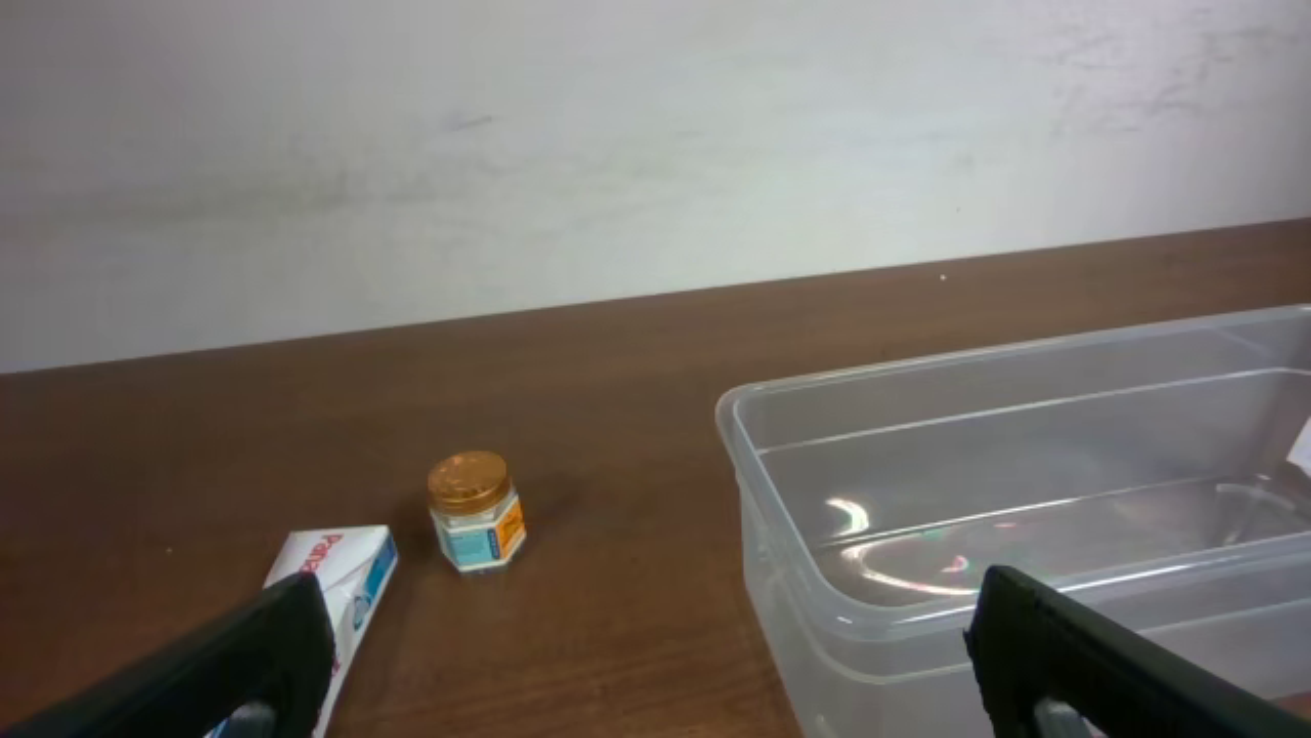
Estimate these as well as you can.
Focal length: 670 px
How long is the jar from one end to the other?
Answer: Roughly 5.9 centimetres.
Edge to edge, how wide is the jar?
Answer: Roughly 4.1 centimetres.
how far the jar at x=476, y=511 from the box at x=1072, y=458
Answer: Roughly 29.8 centimetres.
